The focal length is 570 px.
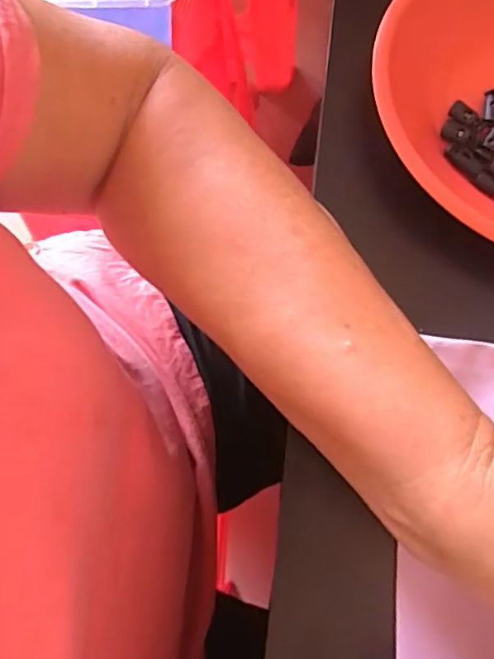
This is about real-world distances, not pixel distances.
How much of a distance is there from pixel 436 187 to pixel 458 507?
0.14 meters

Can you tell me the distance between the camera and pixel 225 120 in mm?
242

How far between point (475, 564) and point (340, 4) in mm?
309

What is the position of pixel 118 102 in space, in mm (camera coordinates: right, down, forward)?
(-55, -98, 236)

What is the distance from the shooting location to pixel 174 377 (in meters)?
0.42

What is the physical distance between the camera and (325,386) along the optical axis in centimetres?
20.6

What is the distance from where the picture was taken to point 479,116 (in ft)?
0.92

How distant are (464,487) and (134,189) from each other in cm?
16.4

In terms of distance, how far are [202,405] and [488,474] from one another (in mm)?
270

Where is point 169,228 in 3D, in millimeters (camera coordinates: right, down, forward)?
(-31, -43, 230)

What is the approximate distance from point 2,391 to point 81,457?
4.2 cm

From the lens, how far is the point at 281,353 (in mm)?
215

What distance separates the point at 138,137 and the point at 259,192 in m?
0.06

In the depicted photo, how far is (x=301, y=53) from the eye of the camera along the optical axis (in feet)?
3.97

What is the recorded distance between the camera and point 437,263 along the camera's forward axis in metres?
0.30

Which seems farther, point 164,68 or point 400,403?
point 164,68

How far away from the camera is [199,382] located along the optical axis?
1.420 feet

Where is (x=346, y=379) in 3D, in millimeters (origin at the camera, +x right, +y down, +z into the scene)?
(35, 15, 202)

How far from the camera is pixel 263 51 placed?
41.17 inches

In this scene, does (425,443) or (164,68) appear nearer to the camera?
(425,443)
